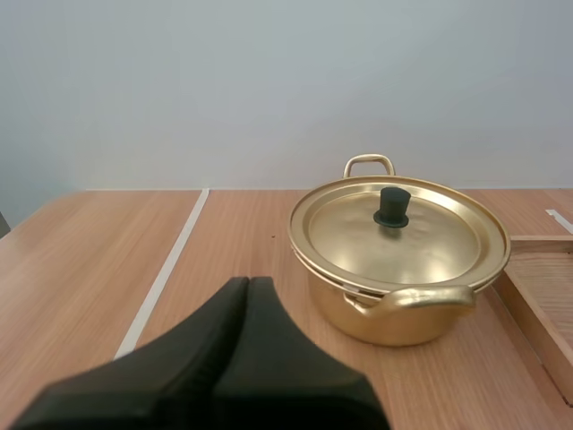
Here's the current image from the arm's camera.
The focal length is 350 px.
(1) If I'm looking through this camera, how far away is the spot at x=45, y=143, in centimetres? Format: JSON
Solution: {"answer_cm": 48.0}
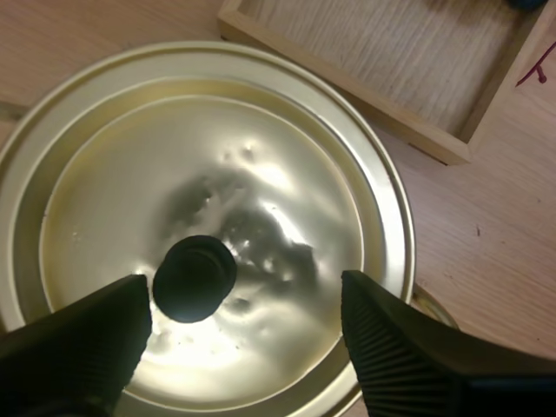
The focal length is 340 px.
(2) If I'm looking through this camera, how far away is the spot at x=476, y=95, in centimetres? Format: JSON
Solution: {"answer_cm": 20.2}
